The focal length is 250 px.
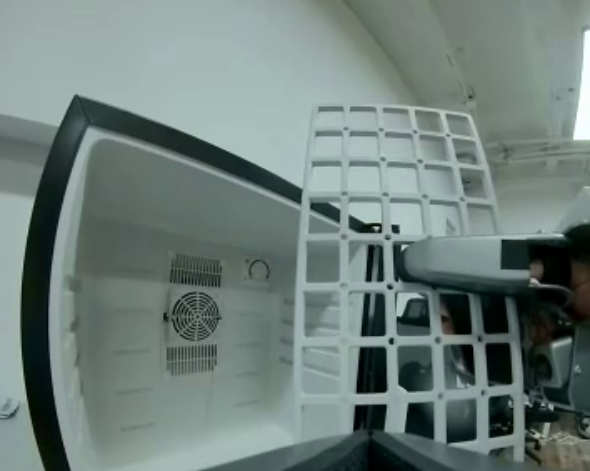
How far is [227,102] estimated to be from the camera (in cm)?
100.2

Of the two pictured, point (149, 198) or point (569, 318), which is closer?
point (569, 318)

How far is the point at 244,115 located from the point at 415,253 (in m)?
1.068

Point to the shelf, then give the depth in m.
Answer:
(404, 280), 0.143 m

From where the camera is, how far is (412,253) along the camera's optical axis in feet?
0.463

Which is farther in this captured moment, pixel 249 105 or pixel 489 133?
pixel 489 133

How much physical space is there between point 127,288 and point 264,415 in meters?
0.365

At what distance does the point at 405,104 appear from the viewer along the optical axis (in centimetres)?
204.3

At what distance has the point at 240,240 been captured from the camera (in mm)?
454

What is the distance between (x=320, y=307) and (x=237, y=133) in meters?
0.829

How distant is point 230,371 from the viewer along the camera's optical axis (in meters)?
0.438

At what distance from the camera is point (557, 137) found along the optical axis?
197.4cm

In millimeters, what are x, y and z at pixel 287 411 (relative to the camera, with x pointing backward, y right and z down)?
(-448, -33, 363)

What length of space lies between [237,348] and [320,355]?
16.3 cm

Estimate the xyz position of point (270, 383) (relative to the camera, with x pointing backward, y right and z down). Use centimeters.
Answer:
(-47.9, -6.5, 30.7)

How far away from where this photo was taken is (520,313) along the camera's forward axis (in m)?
0.116

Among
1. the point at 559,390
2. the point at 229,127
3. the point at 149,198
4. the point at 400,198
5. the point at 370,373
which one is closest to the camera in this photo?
the point at 559,390

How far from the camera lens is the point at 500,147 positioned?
2.360 metres
